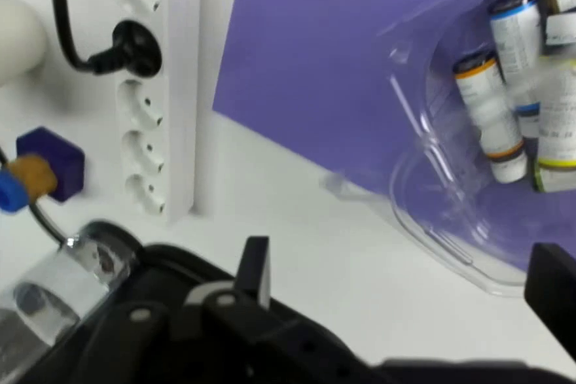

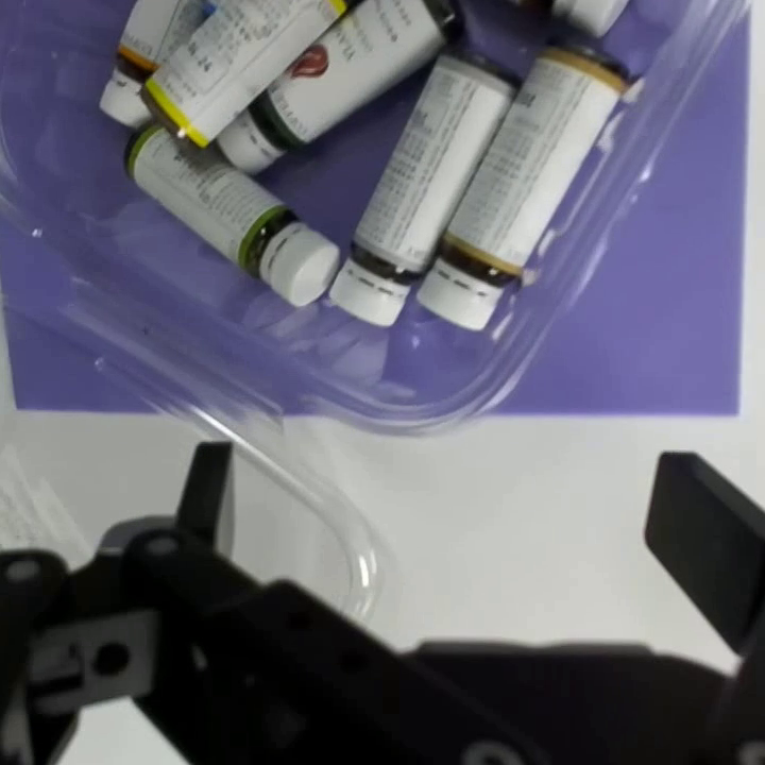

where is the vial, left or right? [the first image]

Right.

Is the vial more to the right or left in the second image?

Left.

